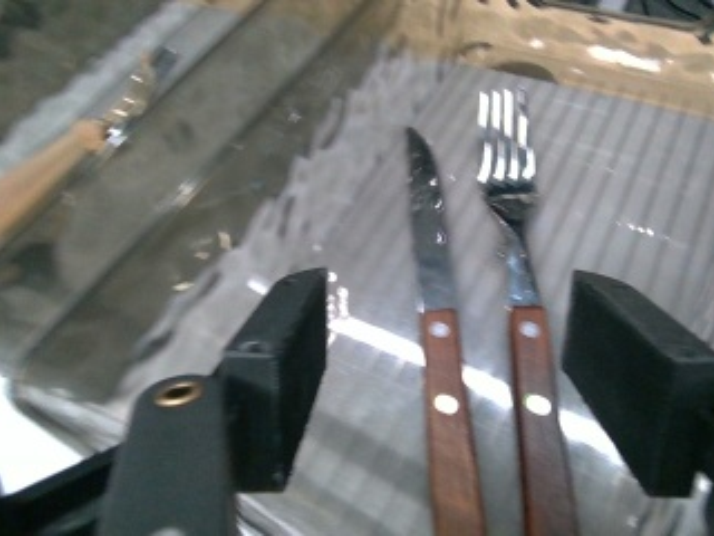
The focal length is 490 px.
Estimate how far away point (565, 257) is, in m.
0.198
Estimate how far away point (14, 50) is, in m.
0.249
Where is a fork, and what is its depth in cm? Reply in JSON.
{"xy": [509, 161], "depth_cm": 22.6}
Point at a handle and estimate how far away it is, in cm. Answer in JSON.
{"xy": [456, 505], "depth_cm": 15.1}
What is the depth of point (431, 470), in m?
0.158
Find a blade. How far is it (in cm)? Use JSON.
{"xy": [427, 204], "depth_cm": 21.6}
